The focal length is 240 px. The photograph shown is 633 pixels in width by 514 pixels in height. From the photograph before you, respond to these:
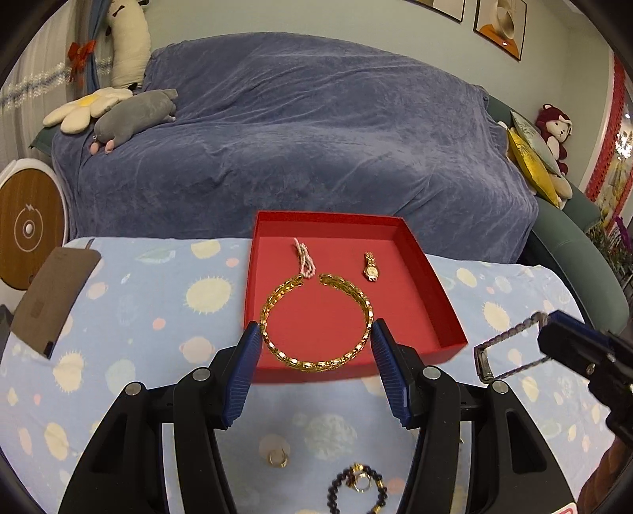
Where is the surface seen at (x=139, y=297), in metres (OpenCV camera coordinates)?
(-0.244, 0.044, 0.269)

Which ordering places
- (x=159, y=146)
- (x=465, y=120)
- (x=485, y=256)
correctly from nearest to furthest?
1. (x=159, y=146)
2. (x=485, y=256)
3. (x=465, y=120)

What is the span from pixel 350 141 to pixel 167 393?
89.5 centimetres

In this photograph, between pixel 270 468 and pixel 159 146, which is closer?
pixel 270 468

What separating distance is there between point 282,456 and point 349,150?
2.646ft

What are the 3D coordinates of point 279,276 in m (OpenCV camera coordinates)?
(-0.052, 0.015, 0.336)

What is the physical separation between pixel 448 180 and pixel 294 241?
2.352ft

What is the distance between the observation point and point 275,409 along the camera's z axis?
21.1 centimetres

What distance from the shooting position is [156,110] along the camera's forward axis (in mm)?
740

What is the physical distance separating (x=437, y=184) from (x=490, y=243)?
388mm

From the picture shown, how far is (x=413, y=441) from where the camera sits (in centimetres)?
19.5

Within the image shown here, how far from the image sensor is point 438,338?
0.940 feet

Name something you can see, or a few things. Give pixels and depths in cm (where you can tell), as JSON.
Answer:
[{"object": "red tray", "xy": [431, 304], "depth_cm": 31.0}, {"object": "blue-covered sofa", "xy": [309, 131], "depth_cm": 82.5}, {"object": "pink bead strand", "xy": [304, 259]}, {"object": "gold chain bracelet", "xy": [316, 361]}, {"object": "small gold watch", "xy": [371, 268], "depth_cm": 35.7}, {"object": "brown card", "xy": [53, 296]}]

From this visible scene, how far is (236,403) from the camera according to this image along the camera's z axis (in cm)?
7.5

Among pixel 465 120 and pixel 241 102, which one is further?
pixel 465 120

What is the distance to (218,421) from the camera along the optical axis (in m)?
0.062

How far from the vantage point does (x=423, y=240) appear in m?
0.846

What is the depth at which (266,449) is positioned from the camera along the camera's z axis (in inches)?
7.06
